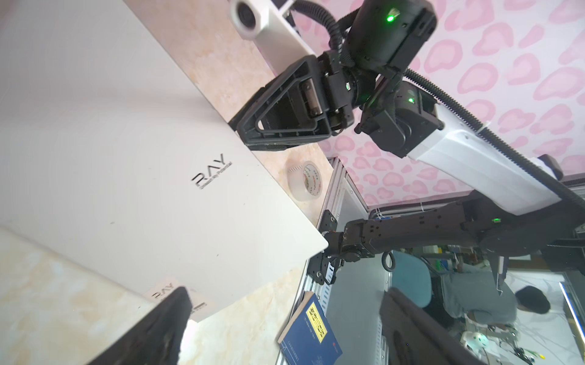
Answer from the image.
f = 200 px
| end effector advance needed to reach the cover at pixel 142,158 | 9.8 cm |
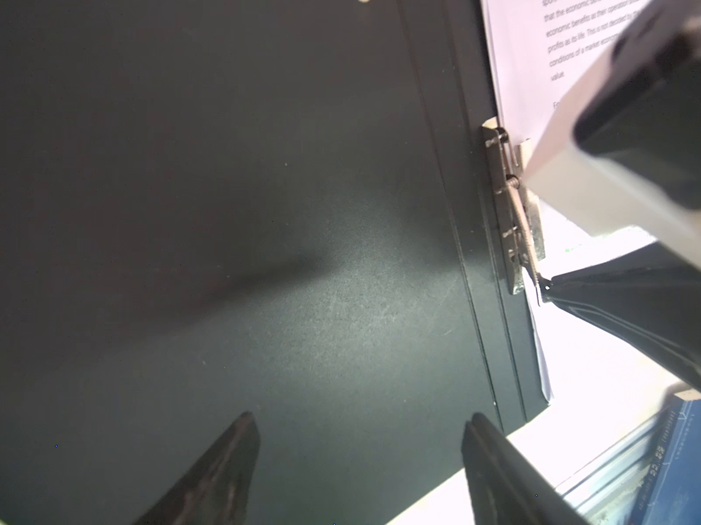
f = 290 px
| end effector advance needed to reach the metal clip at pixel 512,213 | 9.6 cm |
